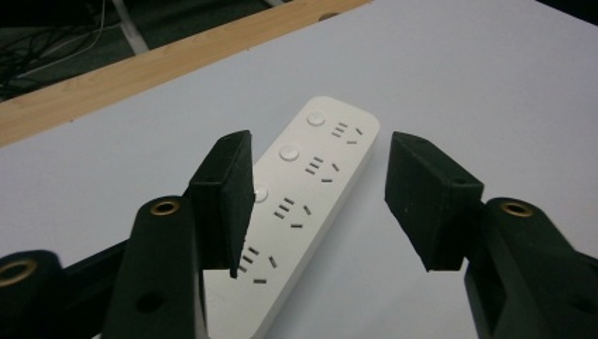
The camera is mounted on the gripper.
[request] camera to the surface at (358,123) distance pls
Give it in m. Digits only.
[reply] 0.254
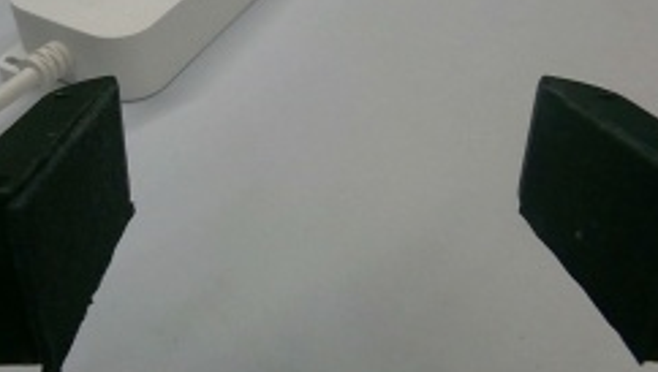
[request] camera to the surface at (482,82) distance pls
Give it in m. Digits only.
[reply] 0.246
